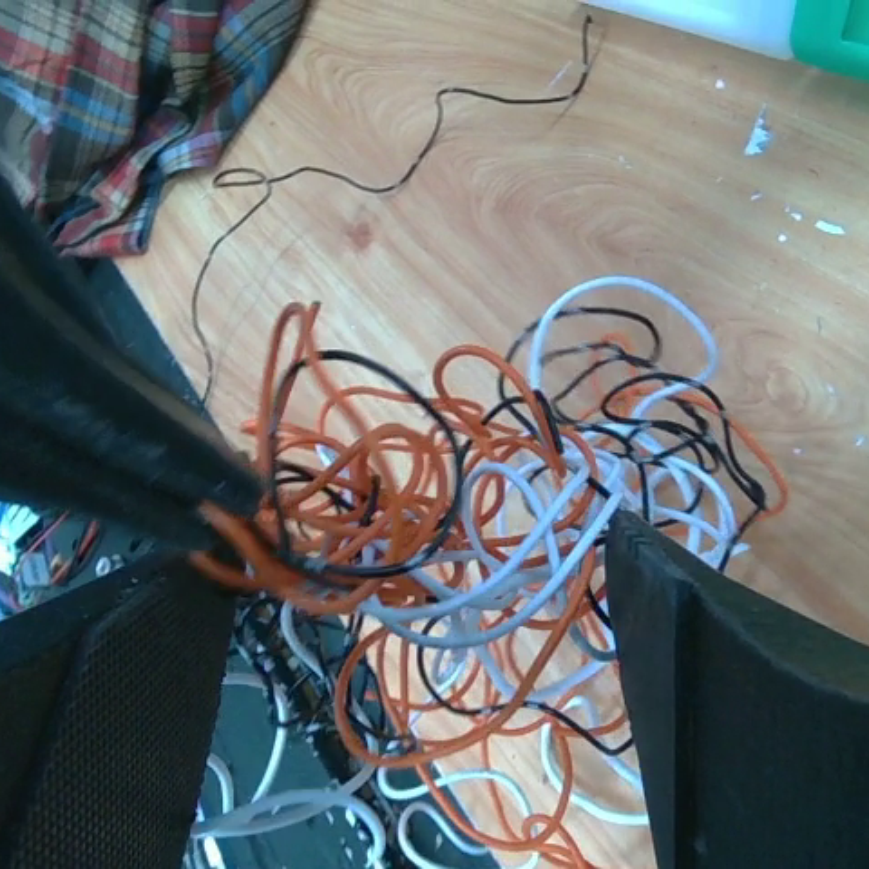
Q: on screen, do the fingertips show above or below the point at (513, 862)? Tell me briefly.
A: The fingertips appear above the point at (513, 862) in the photo.
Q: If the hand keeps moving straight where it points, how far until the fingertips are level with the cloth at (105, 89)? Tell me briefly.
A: About 33.4 cm, forward only.
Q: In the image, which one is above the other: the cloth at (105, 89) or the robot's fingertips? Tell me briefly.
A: The cloth at (105, 89) appears above the robot's fingertips in the image.
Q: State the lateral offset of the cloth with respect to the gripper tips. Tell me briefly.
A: Something like 18.9 cm left.
